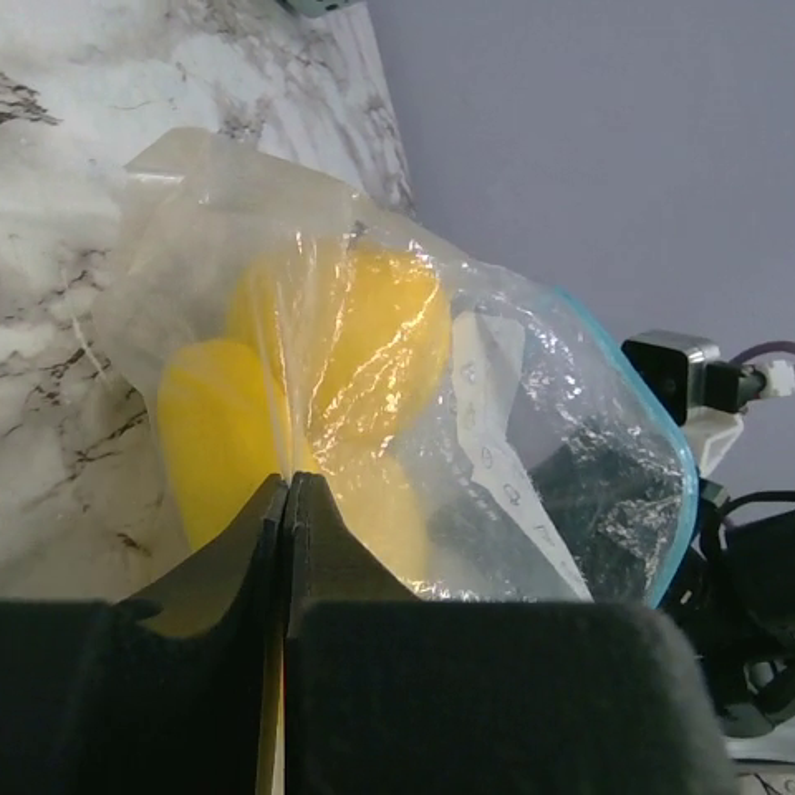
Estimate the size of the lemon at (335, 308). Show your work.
Physical span ≈ 6.1 cm
Edges: (290, 251), (418, 414)
Span in the image = √((418 − 290)² + (414 − 251)²) = 207 px
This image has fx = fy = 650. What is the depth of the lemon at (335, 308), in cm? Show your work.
Distance from the camera = focal length × physical span ÷ span in the image = 650 × 6.1 ÷ 207 = 19.2 cm
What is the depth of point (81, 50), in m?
0.225
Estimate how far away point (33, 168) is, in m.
0.193
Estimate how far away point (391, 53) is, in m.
0.710
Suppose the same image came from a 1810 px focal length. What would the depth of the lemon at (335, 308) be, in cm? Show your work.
Distance from the camera = focal length × physical span ÷ span in the image = 1810 × 6.1 ÷ 207 = 53.3 cm
